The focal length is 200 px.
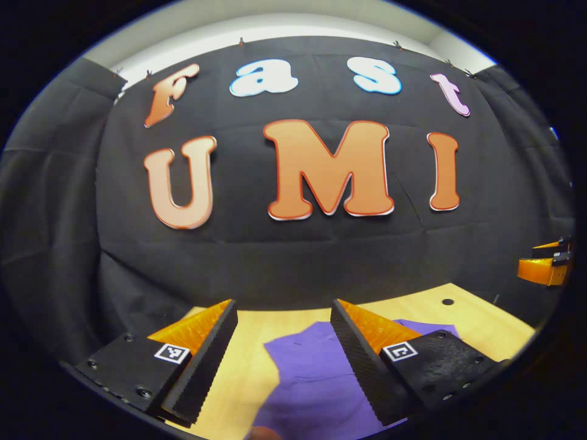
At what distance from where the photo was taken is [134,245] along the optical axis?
580mm

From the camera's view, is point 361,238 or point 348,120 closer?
point 348,120

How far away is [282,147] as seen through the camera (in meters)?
0.516

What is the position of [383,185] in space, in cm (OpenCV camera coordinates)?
(26.9, -11.7, 53.1)

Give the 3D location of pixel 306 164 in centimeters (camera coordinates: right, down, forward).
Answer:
(3.8, -17.5, 52.5)

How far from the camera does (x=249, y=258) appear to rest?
601 millimetres

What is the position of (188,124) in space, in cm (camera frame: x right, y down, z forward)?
(-35.6, -37.6, 52.6)

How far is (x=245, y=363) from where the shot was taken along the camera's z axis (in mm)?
370

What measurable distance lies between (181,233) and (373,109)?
0.779 metres

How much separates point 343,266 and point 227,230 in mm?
397

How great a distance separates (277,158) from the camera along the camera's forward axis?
52.3 centimetres

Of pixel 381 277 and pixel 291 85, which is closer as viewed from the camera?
pixel 291 85

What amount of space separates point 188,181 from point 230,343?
1.960 ft

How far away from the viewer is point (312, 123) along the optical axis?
19.79 inches

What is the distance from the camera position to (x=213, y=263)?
60.5 centimetres

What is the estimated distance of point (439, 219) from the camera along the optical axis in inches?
22.14

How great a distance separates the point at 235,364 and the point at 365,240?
0.568m

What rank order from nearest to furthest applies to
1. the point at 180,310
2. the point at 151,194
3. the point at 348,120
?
the point at 348,120 → the point at 151,194 → the point at 180,310

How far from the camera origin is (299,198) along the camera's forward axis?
0.549 m

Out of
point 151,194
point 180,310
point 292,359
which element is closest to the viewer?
point 292,359

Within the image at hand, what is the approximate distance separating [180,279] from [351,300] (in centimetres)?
65.9

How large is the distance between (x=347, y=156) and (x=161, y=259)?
2.472 feet

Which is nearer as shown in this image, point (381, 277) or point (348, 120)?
point (348, 120)
